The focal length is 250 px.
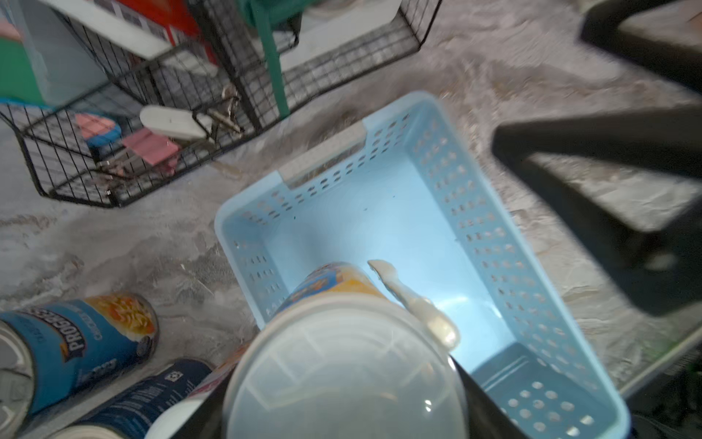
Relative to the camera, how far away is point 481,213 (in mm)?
220

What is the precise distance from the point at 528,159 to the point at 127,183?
0.356 metres

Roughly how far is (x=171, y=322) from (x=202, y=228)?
10.0 centimetres

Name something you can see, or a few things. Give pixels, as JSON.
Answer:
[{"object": "white-lidded can", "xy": [326, 283]}]

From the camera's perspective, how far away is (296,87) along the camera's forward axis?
0.289m

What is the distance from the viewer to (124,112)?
0.244m

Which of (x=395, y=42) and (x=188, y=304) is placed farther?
(x=395, y=42)

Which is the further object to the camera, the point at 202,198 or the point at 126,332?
the point at 202,198

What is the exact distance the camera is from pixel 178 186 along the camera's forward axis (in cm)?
28.2

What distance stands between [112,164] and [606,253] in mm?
413

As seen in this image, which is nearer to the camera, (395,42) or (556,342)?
(556,342)

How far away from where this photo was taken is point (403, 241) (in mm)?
277

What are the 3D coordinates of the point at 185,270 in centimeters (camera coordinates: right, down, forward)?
(-17.6, 4.8, 27.2)

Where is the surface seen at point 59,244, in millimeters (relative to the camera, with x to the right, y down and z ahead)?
(-319, 21, 274)

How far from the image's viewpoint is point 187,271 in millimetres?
272

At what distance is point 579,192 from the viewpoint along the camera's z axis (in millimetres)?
88

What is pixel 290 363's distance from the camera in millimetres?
64
